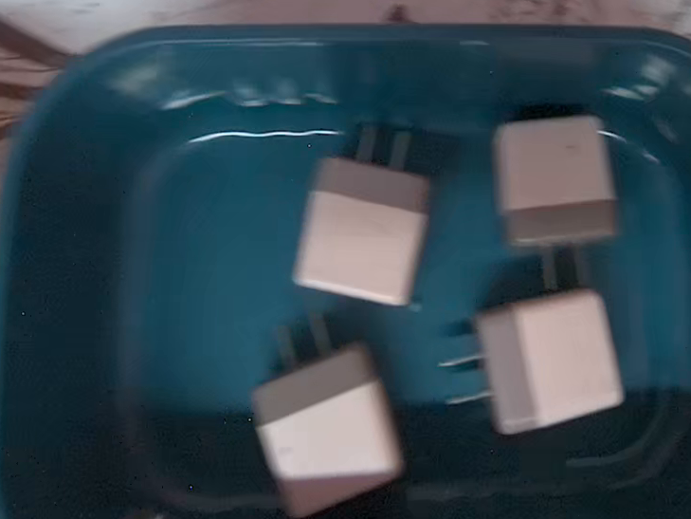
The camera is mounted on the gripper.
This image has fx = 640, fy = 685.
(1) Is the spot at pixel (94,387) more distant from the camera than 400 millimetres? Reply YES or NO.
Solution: NO
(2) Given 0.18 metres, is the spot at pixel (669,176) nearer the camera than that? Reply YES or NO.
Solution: NO
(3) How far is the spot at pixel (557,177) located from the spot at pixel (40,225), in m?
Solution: 0.174 metres
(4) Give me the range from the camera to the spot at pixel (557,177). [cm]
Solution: 23.0 centimetres
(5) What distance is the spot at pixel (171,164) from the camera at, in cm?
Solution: 27.5 centimetres
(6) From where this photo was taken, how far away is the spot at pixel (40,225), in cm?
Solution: 22.5 centimetres
